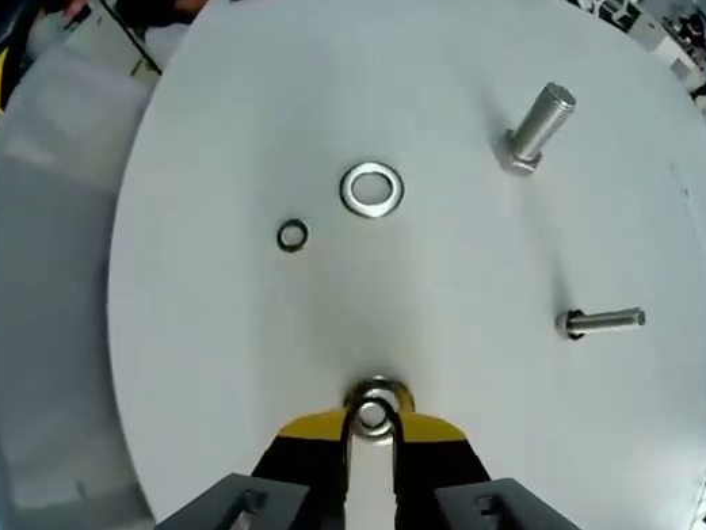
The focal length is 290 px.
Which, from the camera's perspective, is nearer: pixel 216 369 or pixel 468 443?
pixel 468 443

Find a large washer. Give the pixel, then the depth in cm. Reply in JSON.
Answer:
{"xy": [348, 191], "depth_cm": 16.2}

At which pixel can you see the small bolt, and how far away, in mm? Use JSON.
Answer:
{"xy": [607, 320], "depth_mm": 96}

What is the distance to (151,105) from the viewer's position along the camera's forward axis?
0.206 metres

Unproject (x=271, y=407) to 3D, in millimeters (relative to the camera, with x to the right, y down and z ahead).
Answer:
(-44, 75, 136)

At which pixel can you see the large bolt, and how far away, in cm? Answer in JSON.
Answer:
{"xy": [540, 125], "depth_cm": 12.1}

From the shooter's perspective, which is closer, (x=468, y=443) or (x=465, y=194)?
(x=468, y=443)

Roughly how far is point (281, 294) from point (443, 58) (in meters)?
0.231

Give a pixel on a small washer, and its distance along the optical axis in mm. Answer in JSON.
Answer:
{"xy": [281, 237], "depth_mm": 158}

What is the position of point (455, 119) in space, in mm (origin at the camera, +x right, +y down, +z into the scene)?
(70, -103, 174)

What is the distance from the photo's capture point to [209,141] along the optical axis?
0.181 m

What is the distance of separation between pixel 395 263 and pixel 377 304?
2.4 cm

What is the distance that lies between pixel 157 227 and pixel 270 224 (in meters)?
0.089

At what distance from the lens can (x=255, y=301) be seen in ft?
0.493

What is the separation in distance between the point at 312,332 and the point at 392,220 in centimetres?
7.5

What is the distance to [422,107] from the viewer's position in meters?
0.177

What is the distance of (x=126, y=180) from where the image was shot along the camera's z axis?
7.17 inches

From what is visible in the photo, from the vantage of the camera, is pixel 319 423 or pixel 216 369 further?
pixel 216 369

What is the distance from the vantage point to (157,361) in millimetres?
145

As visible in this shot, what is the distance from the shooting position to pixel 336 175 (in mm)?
166

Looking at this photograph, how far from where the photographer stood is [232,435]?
13.2cm
